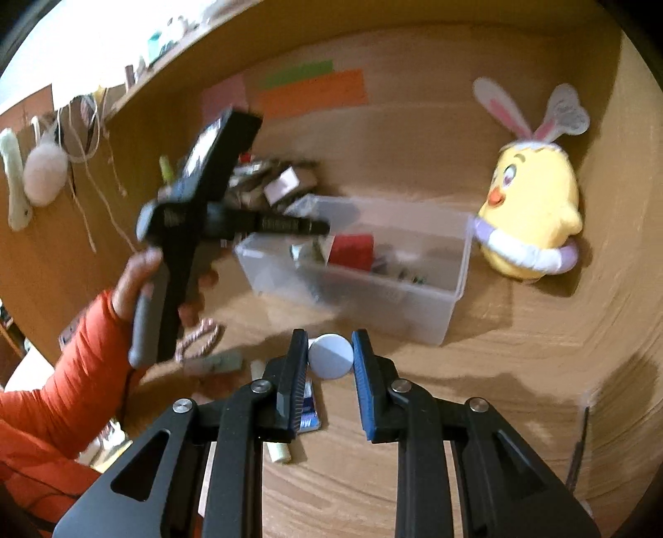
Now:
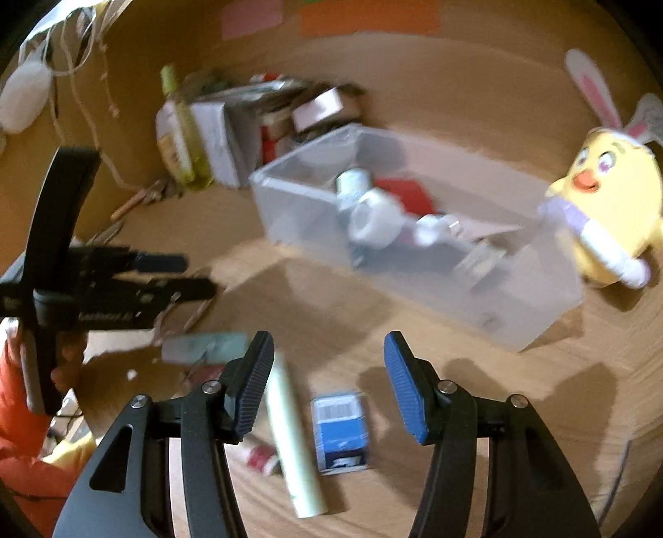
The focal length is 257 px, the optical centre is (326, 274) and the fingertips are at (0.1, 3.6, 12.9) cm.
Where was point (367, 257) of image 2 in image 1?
[323, 295]
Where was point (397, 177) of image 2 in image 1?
[348, 233]
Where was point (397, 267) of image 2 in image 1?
[346, 300]
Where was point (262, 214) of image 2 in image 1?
[247, 274]
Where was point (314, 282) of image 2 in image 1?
[286, 317]
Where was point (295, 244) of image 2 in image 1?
[272, 292]
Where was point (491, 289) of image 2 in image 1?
[415, 304]
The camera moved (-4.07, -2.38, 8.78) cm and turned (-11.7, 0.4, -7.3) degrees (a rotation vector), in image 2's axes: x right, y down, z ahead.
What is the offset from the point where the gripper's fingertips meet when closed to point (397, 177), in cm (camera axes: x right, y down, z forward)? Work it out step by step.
In image 1: (348, 233)
Lens distortion: too large to triangulate
Depth by eye ≈ 29.1 cm
Right of the camera ≈ 8.7 cm
Down from the camera ≈ -11.9 cm
From the fingertips = (right, down, depth) - fingertips = (8.7, -11.9, 29.1) - (0.1, 3.6, 12.9) = (8.6, -15.5, 16.2) cm
Between the fingers? no
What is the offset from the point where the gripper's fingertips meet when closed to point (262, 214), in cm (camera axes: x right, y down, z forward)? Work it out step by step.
In image 1: (247, 274)
Lens distortion: small
With the camera's turn undone = (247, 274) rotated by (11.7, -0.4, 7.3) degrees = (247, 210)
Parallax in x = 247 - 262 = -15 px
Pixels from centre = 247 - 326 = -79 px
Depth = (focal length · move right - pixels from centre · move ahead) / parallax = (257 · (-4.07) - (-79) · 8.78) / (-15) = (-1045.99 - (-693.62)) / (-15) = -352.37 / (-15) = 23.5 cm
Right of the camera ≈ -6.1 cm
Down from the camera ≈ -5.8 cm
From the fingertips = (right, down, depth) - fingertips = (-6.1, -5.8, 23.5) - (0.1, 3.6, 12.9) = (-6.2, -9.4, 10.6) cm
Between the fingers? no
